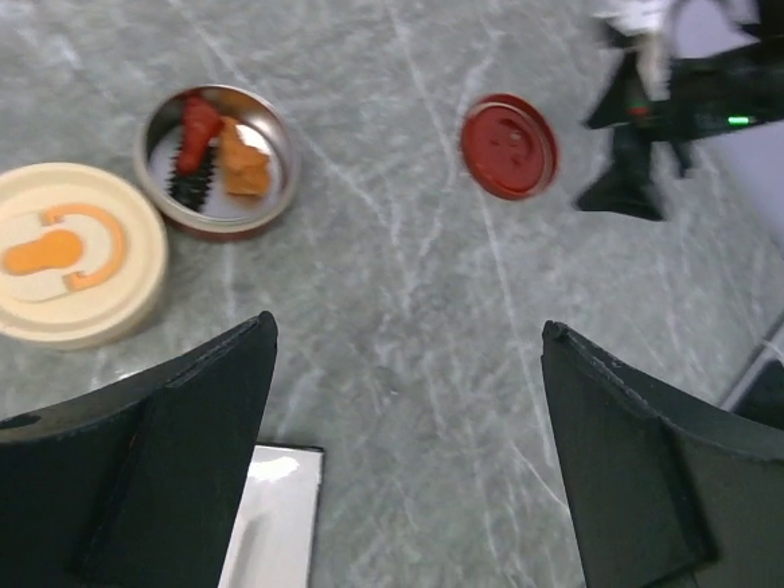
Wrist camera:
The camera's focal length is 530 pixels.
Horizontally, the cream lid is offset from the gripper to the left.
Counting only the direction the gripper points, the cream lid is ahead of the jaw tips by 140mm.
